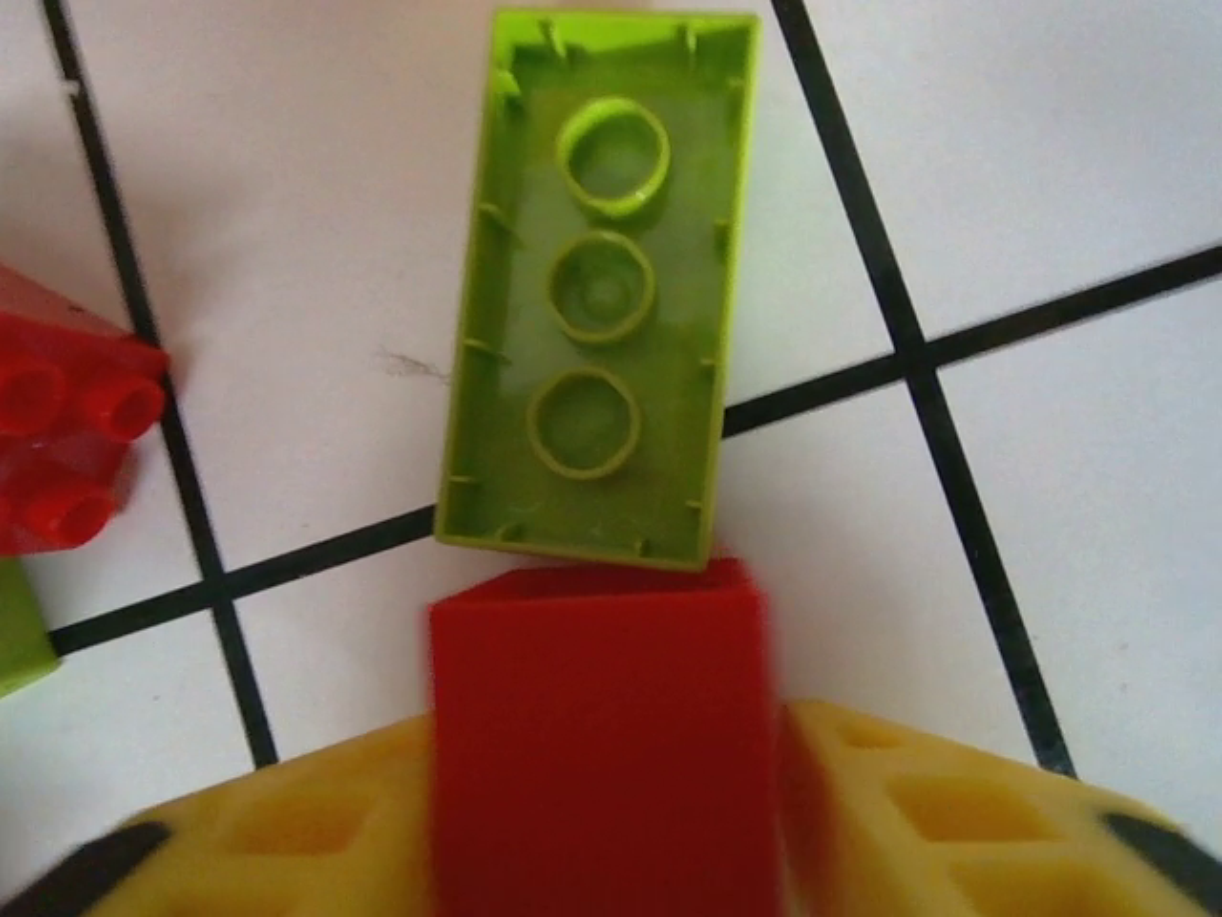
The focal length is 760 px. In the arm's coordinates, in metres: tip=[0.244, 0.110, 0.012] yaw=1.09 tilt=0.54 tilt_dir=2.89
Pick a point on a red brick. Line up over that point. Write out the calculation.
Red brick: pixel (602, 736)
Spot straight below the gripper: (627, 745)
Gap right in the image ~ 0.001 m
Gap up in the image ~ 0.009 m
Image right, in the arm's axes = (cos(yaw), sin(yaw)) = (cos(1.09), sin(1.09)) = (0.462, 0.887)
Image up, in the arm's axes = (-sin(yaw), cos(yaw)) = (-0.887, 0.462)
Move = gap right * image right + gap up * image up = 0.001 * (0.462, 0.887) + 0.009 * (-0.887, 0.462) = (-0.008, 0.005) m
Goal = tip + move = (0.244, 0.110) + (-0.008, 0.005) = (0.236, 0.115) m
Distance to move = sqrt((-0.008)**2 + 0.005**2) = 0.009 m
Lined up already (within 0.02 m)? 0.009 < 0.02, so yes
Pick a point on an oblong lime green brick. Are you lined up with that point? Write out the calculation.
Oblong lime green brick: pixel (596, 287)
Spot straight below the gripper: (627, 745)
Gap right in the image ~ -0.003 m
Gap up in the image ~ 0.057 m
Image right, in the arm's axes = (cos(yaw), sin(yaw)) = (cos(1.09), sin(1.09)) = (0.462, 0.887)
Image up, in the arm's axes = (-sin(yaw), cos(yaw)) = (-0.887, 0.462)
Move = gap right * image right + gap up * image up = -0.003 * (0.462, 0.887) + 0.057 * (-0.887, 0.462) = (-0.052, 0.024) m
Goal = tip + move = (0.244, 0.110) + (-0.052, 0.024) = (0.192, 0.134) m
Distance to move = sqrt((-0.052)**2 + 0.024**2) = 0.057 m
Lined up (within 0.02 m)? 0.057 >= 0.02, so no
